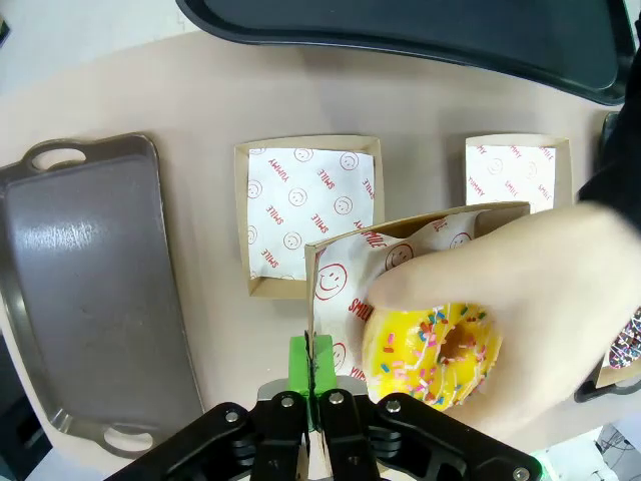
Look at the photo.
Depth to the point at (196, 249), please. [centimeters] 36 cm
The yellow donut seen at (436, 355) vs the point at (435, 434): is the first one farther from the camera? yes
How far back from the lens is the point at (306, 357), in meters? 0.14 m
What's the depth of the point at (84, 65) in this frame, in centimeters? 31 cm
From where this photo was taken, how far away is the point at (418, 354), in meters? 0.17 m
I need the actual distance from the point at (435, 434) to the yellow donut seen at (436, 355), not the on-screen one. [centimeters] 9 cm
